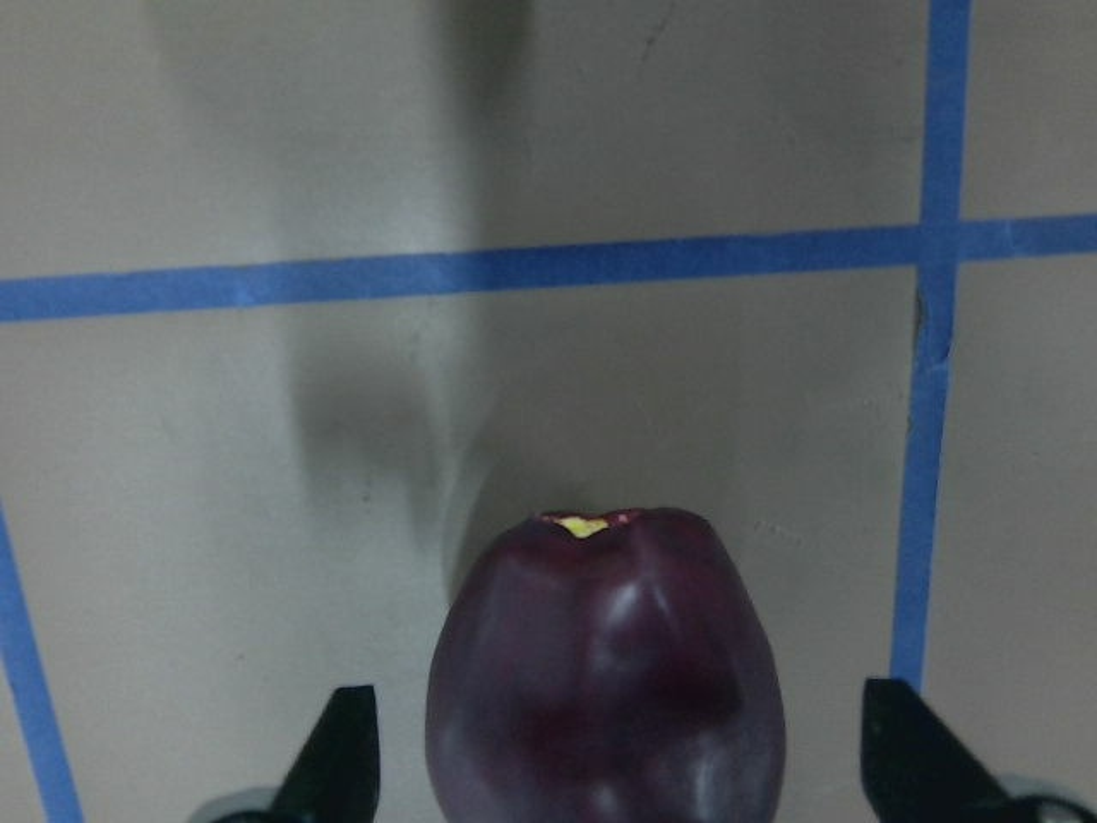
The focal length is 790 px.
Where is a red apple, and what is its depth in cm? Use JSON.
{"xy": [604, 690], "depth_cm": 16.0}
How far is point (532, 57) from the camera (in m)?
0.166
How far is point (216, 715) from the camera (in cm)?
20.3
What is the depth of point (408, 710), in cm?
20.9
